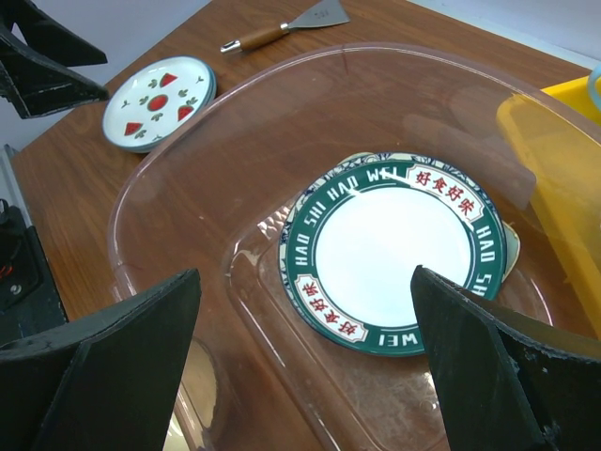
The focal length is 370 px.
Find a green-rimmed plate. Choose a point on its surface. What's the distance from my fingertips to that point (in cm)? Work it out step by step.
Where the fingertips would meet: at (304, 275), depth ≈ 14.9 cm
Green-rimmed plate: at (387, 213), depth ≈ 37.9 cm
Forward = object depth - fingertip depth = 37.9 - 14.9 = 23.0 cm
Right of the fingertips ≈ 8.3 cm
Down from the fingertips ≈ -3.6 cm
Straight-line distance = sqrt(forward^2 + right^2 + down^2) = sqrt(23.0^2 + 8.3^2 + (-3.6)^2) = 24.7 cm
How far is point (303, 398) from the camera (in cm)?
36.4
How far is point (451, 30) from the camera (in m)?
0.534
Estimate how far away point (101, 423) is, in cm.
7.9
